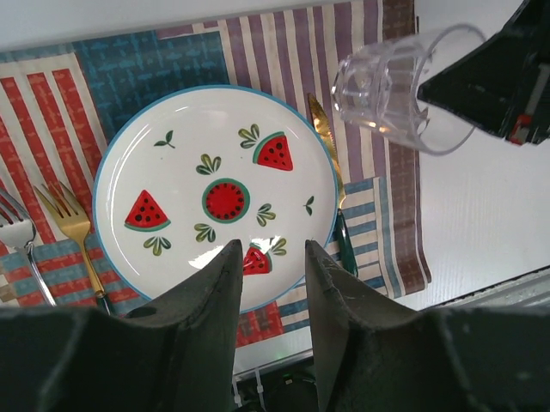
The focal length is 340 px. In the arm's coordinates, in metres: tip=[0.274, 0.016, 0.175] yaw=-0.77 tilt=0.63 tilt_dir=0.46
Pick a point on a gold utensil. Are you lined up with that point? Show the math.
Gold utensil: at (70, 215)
Going straight down, the gripper lands at: (233, 179)
Offset right in the image ≈ -0.134 m
Offset up in the image ≈ -0.021 m
Image right, in the arm's axes = (cos(yaw), sin(yaw)) = (cos(-0.77), sin(-0.77)) = (0.718, -0.696)
Image up, in the arm's axes = (-sin(yaw), cos(yaw)) = (0.696, 0.718)
Move = offset right × image right + offset up × image up = -0.134 × (0.718, -0.696) + (-0.021) × (0.696, 0.718) = (-0.111, 0.078) m
New position = tip + move = (0.274, 0.016) + (-0.111, 0.078) = (0.163, 0.094) m
Length of the move = √((-0.111)² + 0.078²) = 0.136 m
Lined up (within 0.02 m)? 0.136 ≥ 0.02, so no
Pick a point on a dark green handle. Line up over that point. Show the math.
Dark green handle: at (342, 236)
Going straight down, the gripper lands at: (233, 179)
Offset right in the image ≈ 0.107 m
Offset up in the image ≈ -0.066 m
Image right, in the arm's axes = (cos(yaw), sin(yaw)) = (cos(-0.77), sin(-0.77)) = (0.718, -0.696)
Image up, in the arm's axes = (-sin(yaw), cos(yaw)) = (0.696, 0.718)
Move = offset right × image right + offset up × image up = 0.107 × (0.718, -0.696) + (-0.066) × (0.696, 0.718) = (0.031, -0.122) m
New position = tip + move = (0.274, 0.016) + (0.031, -0.122) = (0.305, -0.106) m
Length of the move = √(0.031² + (-0.122)²) = 0.126 m
Already lined up (within 0.02 m)? 0.126 ≥ 0.02, so no
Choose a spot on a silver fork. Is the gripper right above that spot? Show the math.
Silver fork: at (18, 235)
Going straight down, the gripper lands at: (233, 179)
Offset right in the image ≈ -0.173 m
Offset up in the image ≈ -0.034 m
Image right, in the arm's axes = (cos(yaw), sin(yaw)) = (cos(-0.77), sin(-0.77)) = (0.718, -0.696)
Image up, in the arm's axes = (-sin(yaw), cos(yaw)) = (0.696, 0.718)
Move = offset right × image right + offset up × image up = -0.173 × (0.718, -0.696) + (-0.034) × (0.696, 0.718) = (-0.148, 0.096) m
New position = tip + move = (0.274, 0.016) + (-0.148, 0.096) = (0.126, 0.112) m
Length of the move = √((-0.148)² + 0.096²) = 0.176 m
Lined up (within 0.02 m)? 0.176 ≥ 0.02, so no
